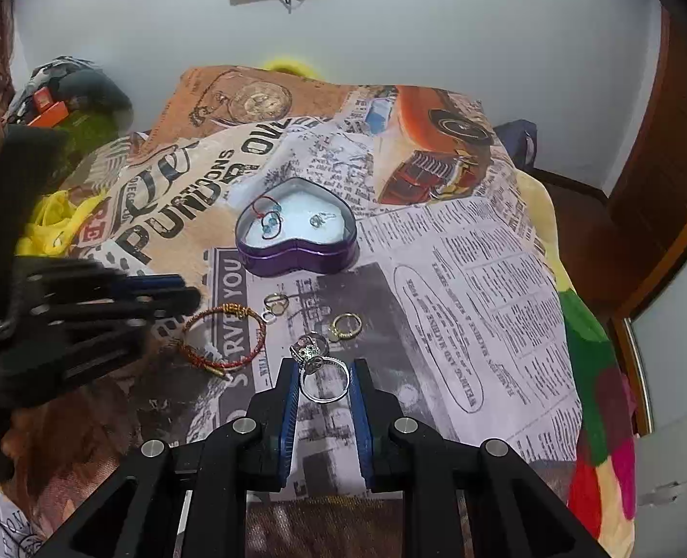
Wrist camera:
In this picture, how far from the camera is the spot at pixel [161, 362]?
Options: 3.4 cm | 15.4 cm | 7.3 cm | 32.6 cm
15.4 cm
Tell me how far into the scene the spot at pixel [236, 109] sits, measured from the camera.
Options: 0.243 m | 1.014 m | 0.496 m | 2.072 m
0.496 m
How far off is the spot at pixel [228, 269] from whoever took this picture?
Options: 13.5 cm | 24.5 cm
24.5 cm
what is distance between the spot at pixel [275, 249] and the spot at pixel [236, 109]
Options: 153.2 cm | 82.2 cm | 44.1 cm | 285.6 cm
44.1 cm
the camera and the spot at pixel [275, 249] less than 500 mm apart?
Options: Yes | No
Yes
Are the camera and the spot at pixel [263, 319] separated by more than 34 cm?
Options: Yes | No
No
